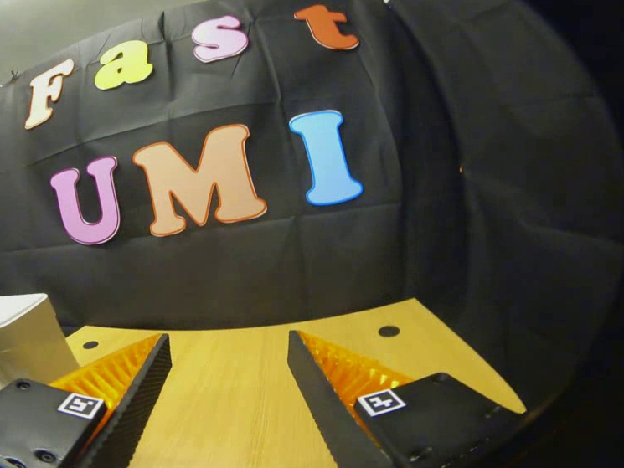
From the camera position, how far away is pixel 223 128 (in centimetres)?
71.6

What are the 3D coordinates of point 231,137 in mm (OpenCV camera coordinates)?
(-214, -317, 723)

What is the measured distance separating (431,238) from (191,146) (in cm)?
81.5

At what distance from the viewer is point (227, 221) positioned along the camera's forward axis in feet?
2.469

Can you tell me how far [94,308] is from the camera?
705 mm

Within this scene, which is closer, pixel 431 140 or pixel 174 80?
pixel 174 80

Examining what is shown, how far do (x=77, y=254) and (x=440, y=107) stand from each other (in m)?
1.384

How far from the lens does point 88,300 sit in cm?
69.3

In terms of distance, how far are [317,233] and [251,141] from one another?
34.9cm

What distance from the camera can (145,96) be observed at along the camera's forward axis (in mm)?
657

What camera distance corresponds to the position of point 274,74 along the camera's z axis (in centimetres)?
71.8

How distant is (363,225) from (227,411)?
0.646 metres

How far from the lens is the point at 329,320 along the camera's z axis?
2.513 ft

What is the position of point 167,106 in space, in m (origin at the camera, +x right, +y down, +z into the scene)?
(-0.407, -0.455, 0.678)

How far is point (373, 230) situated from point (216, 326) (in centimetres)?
58.9

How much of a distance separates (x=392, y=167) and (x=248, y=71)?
546 mm

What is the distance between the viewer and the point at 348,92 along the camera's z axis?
76.3 cm

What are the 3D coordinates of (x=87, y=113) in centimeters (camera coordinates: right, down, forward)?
(-70.0, -48.2, 60.7)

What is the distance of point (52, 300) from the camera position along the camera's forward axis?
626 mm
